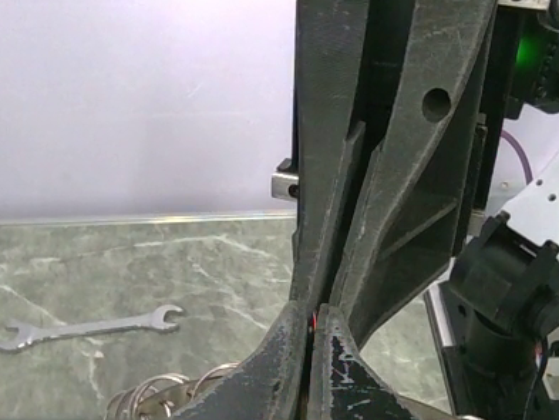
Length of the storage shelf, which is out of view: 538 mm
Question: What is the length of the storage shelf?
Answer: 538 mm

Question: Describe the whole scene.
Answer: A dark, worn gripper reaches down over a grey-green marbled surface, with a wrench lying to its left and some metal rings at the bottom edge. A pale, plain wall is behind, and black and white robotic equipment stands on the right.

Question: Which is the more faraway one, the wrench at (90, 329) or point (246, 380)?
Answer: Looks like the wrench at (90, 329).

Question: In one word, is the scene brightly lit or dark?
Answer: Bright

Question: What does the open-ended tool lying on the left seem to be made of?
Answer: It seems to be made of metal.

